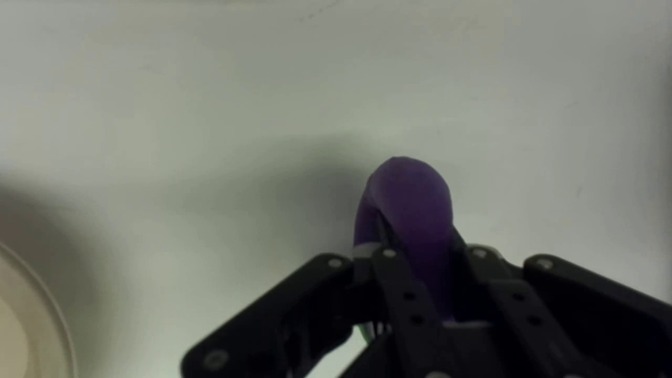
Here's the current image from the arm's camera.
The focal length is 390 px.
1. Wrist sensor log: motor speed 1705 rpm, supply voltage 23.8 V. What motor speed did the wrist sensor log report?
The motor speed was 1705 rpm.
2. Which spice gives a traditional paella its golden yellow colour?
Saffron
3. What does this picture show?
A black gripper is around a smooth, rounded purple object above a white surface, with part of a pale round dish-like item at the left edge.
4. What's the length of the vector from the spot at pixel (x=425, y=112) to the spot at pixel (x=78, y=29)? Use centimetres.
roughly 18.3 centimetres
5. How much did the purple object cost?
Can't tell from the photo
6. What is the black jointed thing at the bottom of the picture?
A robot gripper
